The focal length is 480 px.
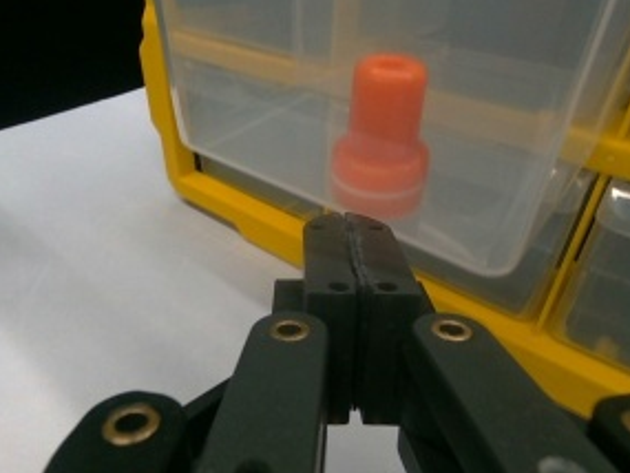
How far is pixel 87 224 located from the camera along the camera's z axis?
0.325 meters

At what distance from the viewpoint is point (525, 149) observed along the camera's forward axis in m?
0.177

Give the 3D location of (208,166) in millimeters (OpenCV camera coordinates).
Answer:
(-73, -48, 330)

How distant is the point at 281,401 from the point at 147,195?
1.068 feet

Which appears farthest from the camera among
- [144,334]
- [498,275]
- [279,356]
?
[144,334]

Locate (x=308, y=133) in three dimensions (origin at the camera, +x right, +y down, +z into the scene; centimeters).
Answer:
(-0.3, -5.2, 24.3)

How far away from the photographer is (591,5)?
0.144m

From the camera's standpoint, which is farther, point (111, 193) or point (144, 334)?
point (111, 193)

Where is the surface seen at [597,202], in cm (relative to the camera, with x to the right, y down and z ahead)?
(10.3, -1.2, 17.7)

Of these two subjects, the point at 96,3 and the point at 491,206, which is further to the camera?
the point at 96,3

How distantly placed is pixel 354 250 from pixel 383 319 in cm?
2.3

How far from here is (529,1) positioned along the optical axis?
15.3 cm

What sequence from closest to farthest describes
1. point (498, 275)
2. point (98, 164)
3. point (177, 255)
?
point (498, 275) → point (177, 255) → point (98, 164)

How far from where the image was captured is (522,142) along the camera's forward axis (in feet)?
0.580

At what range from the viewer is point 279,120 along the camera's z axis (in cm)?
25.2

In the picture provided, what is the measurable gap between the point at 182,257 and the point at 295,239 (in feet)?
0.245

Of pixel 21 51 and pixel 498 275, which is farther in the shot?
pixel 21 51

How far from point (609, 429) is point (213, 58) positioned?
0.842 feet

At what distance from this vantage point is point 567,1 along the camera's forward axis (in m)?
0.147

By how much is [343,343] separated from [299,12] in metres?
0.175

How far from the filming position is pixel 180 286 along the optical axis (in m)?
0.278

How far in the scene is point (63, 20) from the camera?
86.6cm

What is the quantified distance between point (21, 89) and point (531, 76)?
0.932 metres
